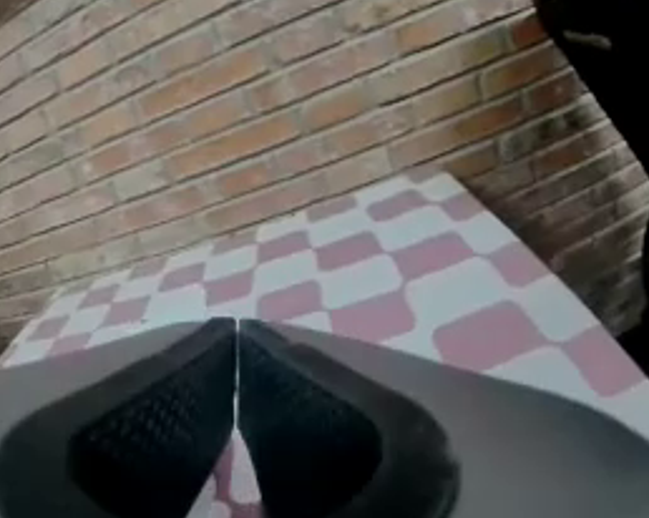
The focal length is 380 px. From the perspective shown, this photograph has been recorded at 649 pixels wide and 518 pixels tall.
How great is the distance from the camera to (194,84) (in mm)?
531

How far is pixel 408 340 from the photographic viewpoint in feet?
1.231

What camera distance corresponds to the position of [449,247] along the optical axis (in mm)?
459

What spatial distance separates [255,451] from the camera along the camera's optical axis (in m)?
0.115

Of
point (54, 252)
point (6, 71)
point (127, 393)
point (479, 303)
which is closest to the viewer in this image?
point (127, 393)

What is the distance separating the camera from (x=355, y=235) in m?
0.553

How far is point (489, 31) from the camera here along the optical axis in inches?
20.91

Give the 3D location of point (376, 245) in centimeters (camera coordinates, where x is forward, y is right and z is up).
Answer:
(51.5, 6.7, 1.7)

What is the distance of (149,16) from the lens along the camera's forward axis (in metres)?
0.464

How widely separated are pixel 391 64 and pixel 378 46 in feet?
0.115

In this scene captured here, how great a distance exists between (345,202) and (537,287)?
34.3 centimetres

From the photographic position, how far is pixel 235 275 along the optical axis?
56.9 cm

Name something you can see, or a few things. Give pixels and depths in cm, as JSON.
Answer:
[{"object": "checked cloth", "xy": [436, 265], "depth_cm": 44.4}]

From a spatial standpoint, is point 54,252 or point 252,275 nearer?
point 252,275

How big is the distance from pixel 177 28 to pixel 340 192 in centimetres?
38.6

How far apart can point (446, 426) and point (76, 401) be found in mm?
68

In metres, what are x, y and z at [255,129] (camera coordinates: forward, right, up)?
(0.581, -0.108, 0.205)

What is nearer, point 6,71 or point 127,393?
point 127,393
